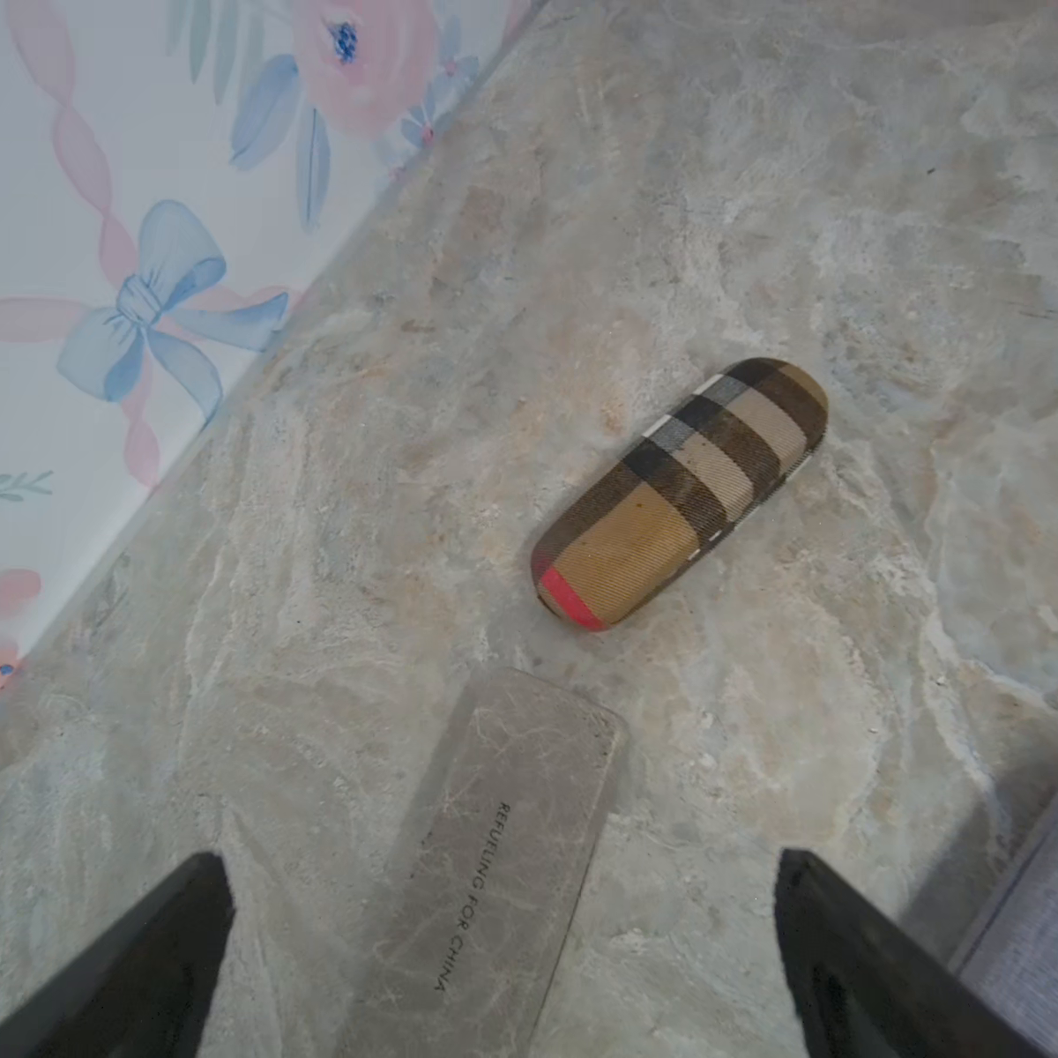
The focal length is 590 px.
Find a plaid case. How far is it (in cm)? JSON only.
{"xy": [714, 457], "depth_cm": 27.3}
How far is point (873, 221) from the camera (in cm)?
34.0
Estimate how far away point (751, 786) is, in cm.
24.7
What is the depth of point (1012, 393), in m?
0.277
